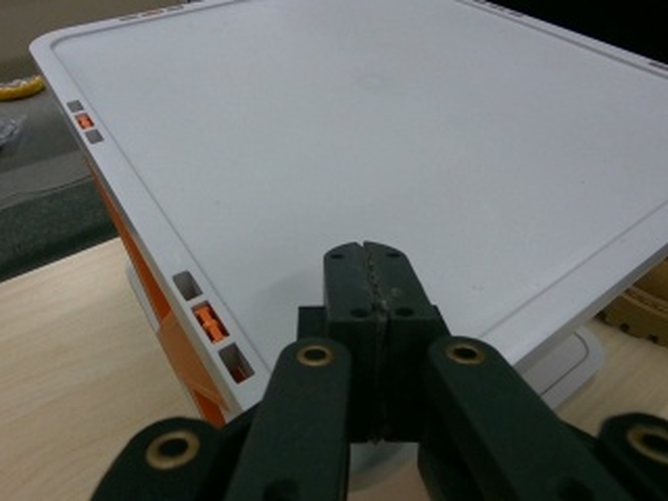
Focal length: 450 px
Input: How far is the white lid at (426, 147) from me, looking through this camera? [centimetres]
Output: Roughly 16.7 cm
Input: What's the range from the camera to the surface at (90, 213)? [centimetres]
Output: Roughly 132.3 cm
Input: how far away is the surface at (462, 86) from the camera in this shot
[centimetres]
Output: Roughly 20.1 cm
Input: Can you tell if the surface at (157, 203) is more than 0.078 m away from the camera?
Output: Yes
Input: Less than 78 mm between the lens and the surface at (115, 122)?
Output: No
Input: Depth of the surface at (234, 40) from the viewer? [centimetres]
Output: Roughly 22.9 cm
